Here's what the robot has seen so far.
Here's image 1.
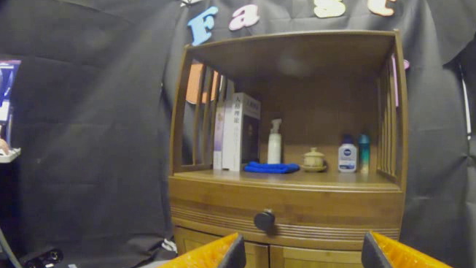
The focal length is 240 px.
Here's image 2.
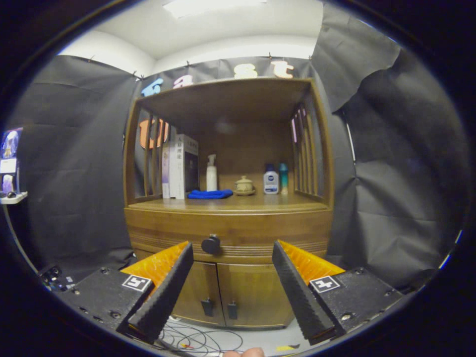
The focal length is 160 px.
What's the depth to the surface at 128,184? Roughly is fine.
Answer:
About 0.39 m.
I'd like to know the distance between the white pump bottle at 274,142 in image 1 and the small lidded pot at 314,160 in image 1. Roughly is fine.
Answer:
About 0.16 m.
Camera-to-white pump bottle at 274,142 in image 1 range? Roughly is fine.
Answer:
About 0.79 m.
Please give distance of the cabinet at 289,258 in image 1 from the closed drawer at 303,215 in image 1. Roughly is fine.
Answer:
About 0.12 m.
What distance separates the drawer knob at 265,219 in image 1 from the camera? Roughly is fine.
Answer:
About 0.42 m.
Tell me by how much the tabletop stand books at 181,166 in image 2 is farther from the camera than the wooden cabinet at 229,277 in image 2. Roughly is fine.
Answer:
About 0.22 m.
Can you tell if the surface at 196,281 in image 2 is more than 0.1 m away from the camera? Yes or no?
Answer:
Yes.
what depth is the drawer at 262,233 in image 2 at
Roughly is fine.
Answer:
About 0.32 m.
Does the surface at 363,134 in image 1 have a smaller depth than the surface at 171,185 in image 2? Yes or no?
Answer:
No.
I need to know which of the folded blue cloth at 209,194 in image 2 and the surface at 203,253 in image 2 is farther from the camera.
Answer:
The folded blue cloth at 209,194 in image 2.
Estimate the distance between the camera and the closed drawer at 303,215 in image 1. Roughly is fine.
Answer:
About 0.43 m.
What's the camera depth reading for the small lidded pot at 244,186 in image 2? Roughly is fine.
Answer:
About 0.61 m.
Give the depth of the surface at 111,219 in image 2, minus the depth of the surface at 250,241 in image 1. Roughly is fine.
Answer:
0.41 m.
